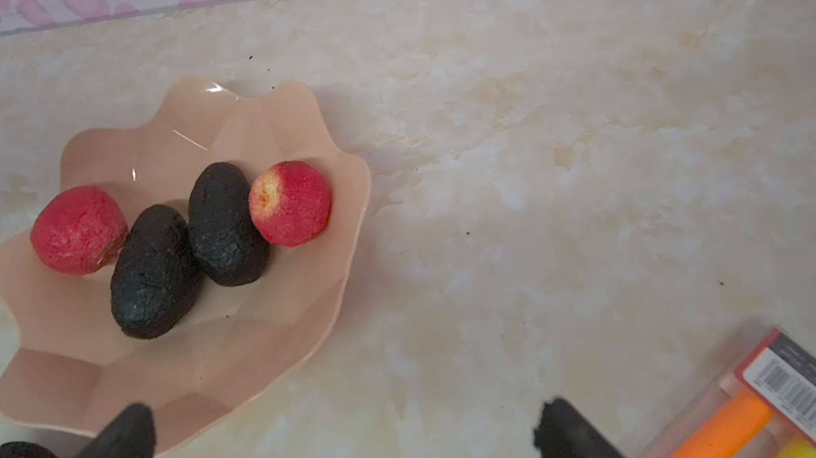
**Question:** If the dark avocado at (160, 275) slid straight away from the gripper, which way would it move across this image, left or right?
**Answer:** Left.

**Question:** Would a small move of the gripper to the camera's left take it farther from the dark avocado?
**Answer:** No.

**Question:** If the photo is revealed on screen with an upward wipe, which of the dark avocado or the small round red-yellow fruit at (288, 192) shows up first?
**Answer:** The dark avocado.

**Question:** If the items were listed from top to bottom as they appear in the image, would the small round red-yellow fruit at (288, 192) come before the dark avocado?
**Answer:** Yes.

